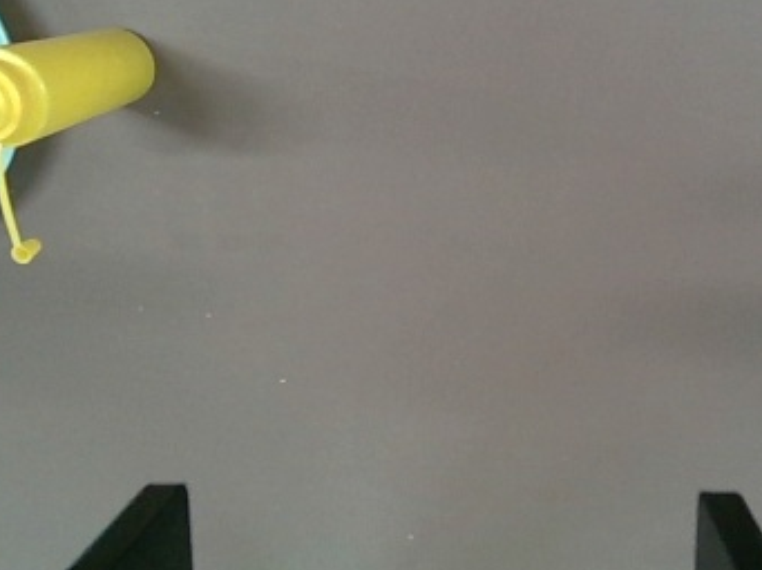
**Where is the yellow squeeze bottle relative to my fingertips, in my own frame?**
Left by 21.3 cm / up by 8.0 cm / forward by 24.5 cm

